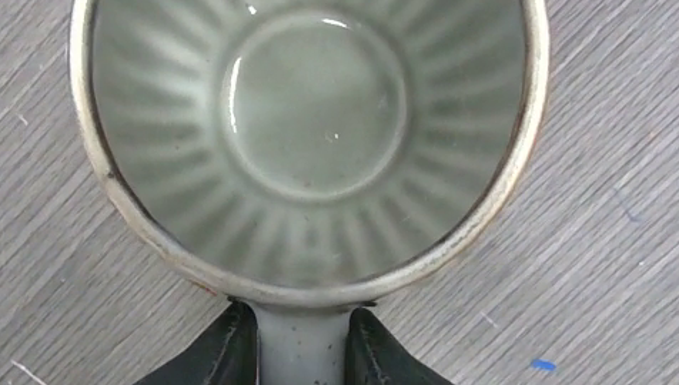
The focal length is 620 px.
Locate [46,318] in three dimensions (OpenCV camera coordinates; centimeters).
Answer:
(-9.5, 4.1, 19.2)

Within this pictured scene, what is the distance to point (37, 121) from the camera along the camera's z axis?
0.191 metres

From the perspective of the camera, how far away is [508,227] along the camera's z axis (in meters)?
0.198

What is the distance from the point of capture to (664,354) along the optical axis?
0.200 m

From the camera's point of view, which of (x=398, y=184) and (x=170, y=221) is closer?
(x=170, y=221)

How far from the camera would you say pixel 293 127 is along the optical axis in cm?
14.6

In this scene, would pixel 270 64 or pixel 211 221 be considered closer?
pixel 211 221

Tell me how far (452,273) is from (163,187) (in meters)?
0.109

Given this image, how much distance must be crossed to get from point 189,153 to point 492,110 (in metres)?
0.063

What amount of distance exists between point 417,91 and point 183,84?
0.051m

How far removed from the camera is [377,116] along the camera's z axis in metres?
0.144

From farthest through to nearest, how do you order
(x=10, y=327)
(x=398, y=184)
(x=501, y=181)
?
1. (x=10, y=327)
2. (x=398, y=184)
3. (x=501, y=181)

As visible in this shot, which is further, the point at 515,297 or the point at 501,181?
the point at 515,297

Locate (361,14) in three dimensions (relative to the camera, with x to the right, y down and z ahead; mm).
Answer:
(5, -39, 141)

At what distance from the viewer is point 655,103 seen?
200 mm

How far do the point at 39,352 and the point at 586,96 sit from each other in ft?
0.633

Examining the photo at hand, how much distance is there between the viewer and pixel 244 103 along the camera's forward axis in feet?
0.478

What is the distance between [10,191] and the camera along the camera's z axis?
0.627ft

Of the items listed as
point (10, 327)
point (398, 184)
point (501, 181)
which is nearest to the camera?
point (501, 181)

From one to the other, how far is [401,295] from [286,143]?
75 mm

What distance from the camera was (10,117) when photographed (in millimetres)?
191

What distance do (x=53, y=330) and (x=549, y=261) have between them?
0.530ft

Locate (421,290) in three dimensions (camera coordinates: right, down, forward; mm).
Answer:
(26, 32, 197)
